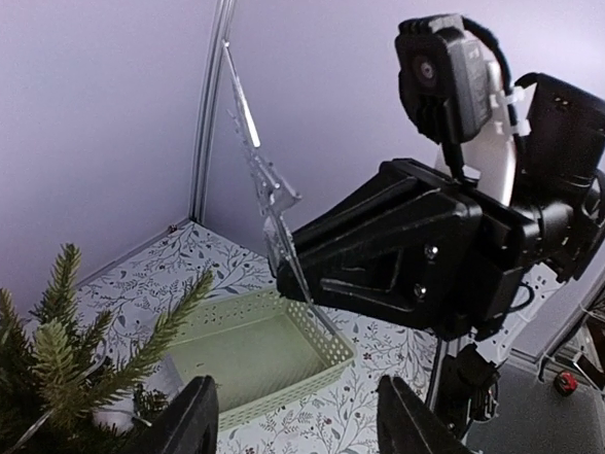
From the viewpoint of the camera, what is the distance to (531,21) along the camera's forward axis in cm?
47.6

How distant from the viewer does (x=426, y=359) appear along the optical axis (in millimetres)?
690

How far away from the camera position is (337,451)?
48.0cm

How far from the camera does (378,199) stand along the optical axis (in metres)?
0.158

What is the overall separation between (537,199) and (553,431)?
2.353 feet

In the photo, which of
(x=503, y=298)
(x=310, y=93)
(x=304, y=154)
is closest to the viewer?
(x=503, y=298)

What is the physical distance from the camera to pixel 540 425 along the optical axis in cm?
55.5

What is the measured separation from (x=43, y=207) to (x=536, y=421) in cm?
106.9

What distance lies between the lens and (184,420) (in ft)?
0.224

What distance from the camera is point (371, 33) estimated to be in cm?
61.4

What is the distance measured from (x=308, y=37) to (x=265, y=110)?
0.198 m

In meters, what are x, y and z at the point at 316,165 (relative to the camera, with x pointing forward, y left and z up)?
(0.781, -0.031, 0.139)

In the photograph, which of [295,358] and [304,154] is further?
[304,154]

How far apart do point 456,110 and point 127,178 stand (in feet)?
2.323

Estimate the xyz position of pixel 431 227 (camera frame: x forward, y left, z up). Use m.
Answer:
(0.139, -0.053, 0.000)

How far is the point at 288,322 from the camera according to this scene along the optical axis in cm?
70.6

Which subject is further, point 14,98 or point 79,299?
point 79,299

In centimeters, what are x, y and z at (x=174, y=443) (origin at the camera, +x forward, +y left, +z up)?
(6.1, 2.6, -4.5)

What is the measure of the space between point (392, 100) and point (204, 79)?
0.449 meters

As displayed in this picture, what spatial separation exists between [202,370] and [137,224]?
15.60 inches

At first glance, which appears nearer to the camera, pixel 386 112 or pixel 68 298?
pixel 68 298

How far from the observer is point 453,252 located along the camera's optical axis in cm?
14.5

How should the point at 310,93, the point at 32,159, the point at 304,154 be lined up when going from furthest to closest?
the point at 304,154 → the point at 310,93 → the point at 32,159
